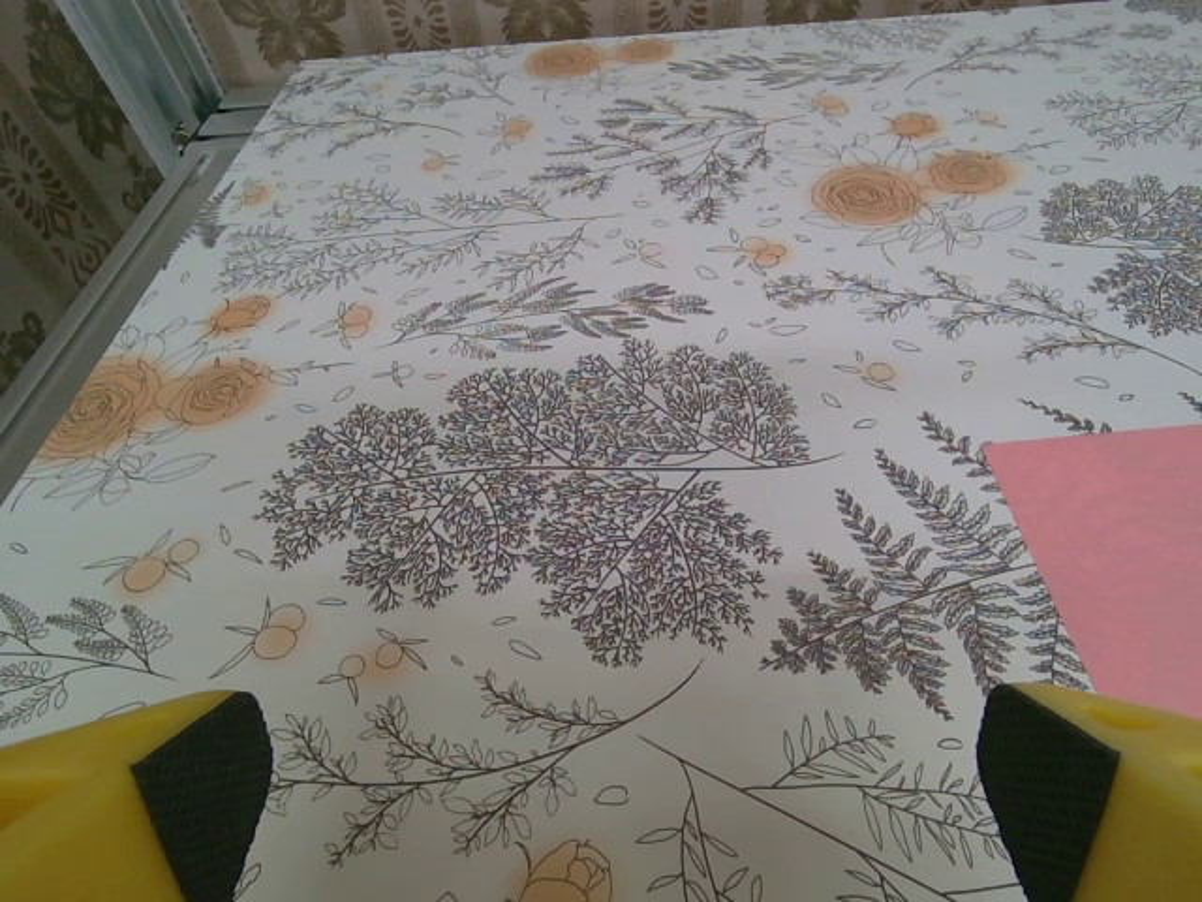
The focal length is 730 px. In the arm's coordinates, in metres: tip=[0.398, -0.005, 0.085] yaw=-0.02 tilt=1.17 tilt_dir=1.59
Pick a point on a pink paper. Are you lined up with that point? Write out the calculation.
Pink paper: pixel (1109, 506)
Going straight down, the gripper lands at: (649, 849)
Gap right in the picture ≈ 0.120 m
Gap up in the picture ≈ 0.074 m
Picture right, in the arm's axes = (cos(yaw), sin(yaw)) = (cos(-0.02), sin(-0.02)) = (1.000, -0.020)
Picture up, in the arm's axes = (-sin(yaw), cos(yaw)) = (0.020, 1.000)
Move = gap right · picture right + gap up · picture up = 0.120 · (1.000, -0.020) + 0.074 · (0.020, 1.000) = (0.121, 0.072) m
New position = tip + move = (0.398, -0.005) + (0.121, 0.072) = (0.519, 0.067) m
Length of the move = √(0.121² + 0.072²) = 0.141 m
Lined up (within 0.02 m)? 0.141 ≥ 0.02, so no
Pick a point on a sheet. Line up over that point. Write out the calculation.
Sheet: pixel (532, 433)
Going straight down, the gripper lands at: (649, 849)
Gap right in the picture ≈ -0.030 m
Gap up in the picture ≈ 0.110 m
Picture right, in the arm's axes = (cos(yaw), sin(yaw)) = (cos(-0.02), sin(-0.02)) = (1.000, -0.020)
Picture up, in the arm's axes = (-sin(yaw), cos(yaw)) = (0.020, 1.000)
Move = gap right · picture right + gap up · picture up = -0.030 · (1.000, -0.020) + 0.110 · (0.020, 1.000) = (-0.028, 0.111) m
New position = tip + move = (0.398, -0.005) + (-0.028, 0.111) = (0.370, 0.106) m
Length of the move = √((-0.028)² + 0.111²) = 0.114 m
Lined up to begin with (within 0.02 m)? 0.114 ≥ 0.02, so no
